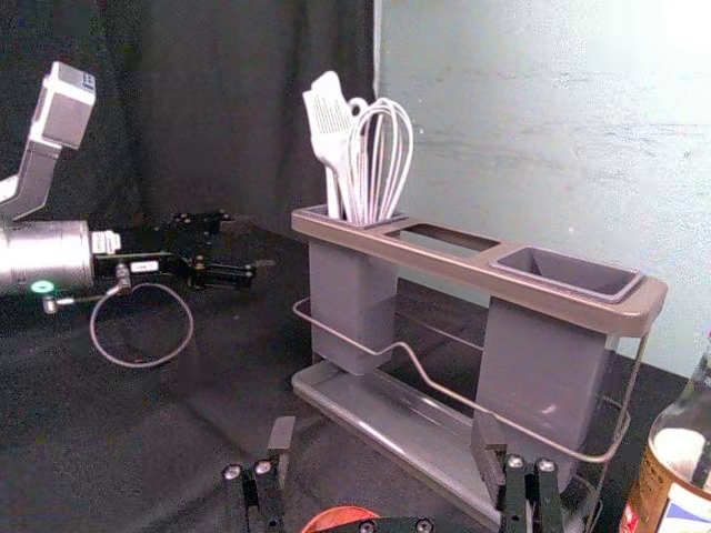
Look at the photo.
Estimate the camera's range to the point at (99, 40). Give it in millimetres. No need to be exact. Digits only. 641
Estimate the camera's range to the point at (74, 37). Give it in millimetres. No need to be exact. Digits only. 624
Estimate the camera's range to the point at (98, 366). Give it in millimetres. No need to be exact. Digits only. 402
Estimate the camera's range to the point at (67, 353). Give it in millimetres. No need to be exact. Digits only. 421
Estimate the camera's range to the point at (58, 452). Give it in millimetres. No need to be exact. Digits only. 310
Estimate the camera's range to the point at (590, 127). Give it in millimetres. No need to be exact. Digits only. 683
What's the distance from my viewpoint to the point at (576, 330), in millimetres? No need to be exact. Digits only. 208
